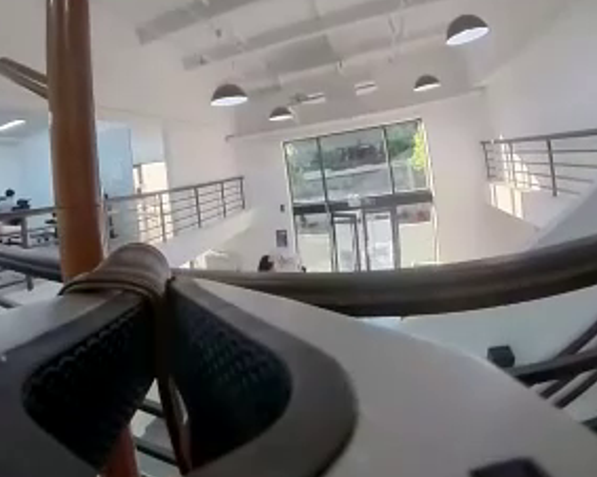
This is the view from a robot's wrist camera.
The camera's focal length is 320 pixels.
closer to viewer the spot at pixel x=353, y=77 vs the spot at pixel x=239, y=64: The spot at pixel x=239, y=64.
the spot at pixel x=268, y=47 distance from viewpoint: 461 cm.
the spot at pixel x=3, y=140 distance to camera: 350 cm.
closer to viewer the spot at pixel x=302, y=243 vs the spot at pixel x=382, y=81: The spot at pixel x=382, y=81.
